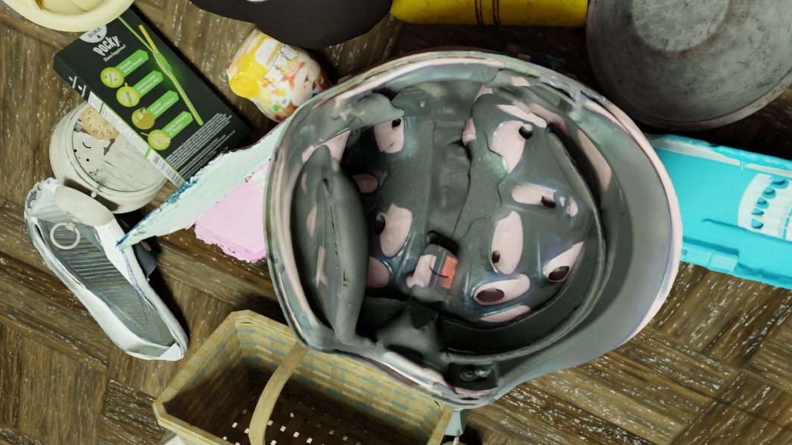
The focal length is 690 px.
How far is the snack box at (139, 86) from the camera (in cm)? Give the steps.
Edges: (85, 32), (213, 157)
Real size across the view ≈ 15.6 cm
Apparent size = sqrt((213 - 85)^2 + (157 - 32)^2) = 179 px
Distance from the camera = focal length * real size / apparent size = 690 * 15.6 / 179 = 60.1 cm
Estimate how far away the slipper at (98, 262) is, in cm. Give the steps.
Edges: (39, 181), (168, 360)
Real size across the view ≈ 23.5 cm
Apparent size = sqrt((168 - 39)^2 + (360 - 181)^2) = 221 px
Distance from the camera = focal length * real size / apparent size = 690 * 23.5 / 221 = 73.4 cm
